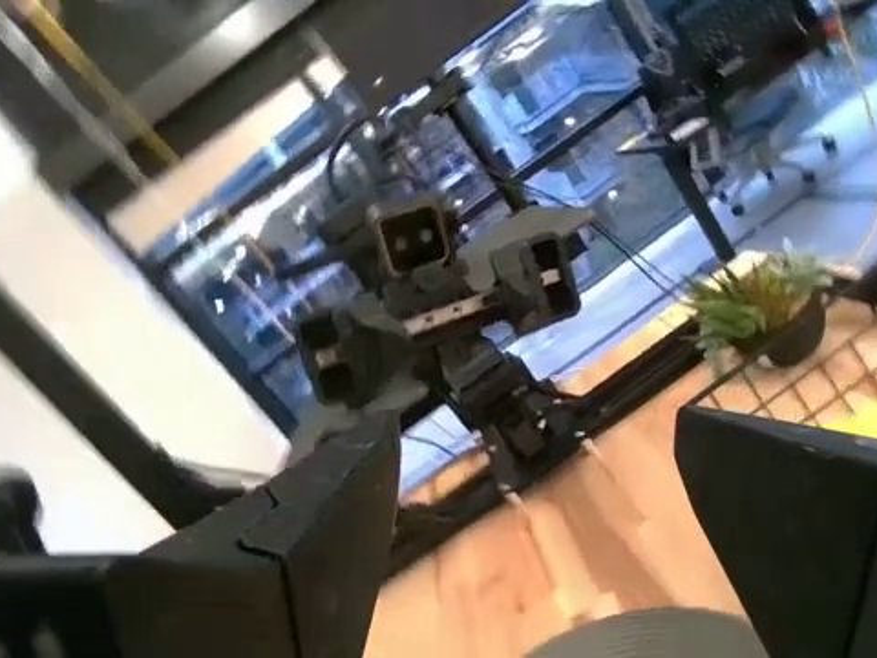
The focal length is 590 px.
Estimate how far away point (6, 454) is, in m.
2.650
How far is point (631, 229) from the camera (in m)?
3.701
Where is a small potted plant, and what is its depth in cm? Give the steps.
Pixel: (760, 307)
Edge pixels: (753, 353), (760, 262)
Apparent size = √((760 − 753)² + (353 − 262)²) = 91 px
True size ≈ 9.0 cm
Depth = focal length × true size / apparent size = 590 × 9.0 / 91 = 58.4 cm
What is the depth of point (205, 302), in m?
3.554
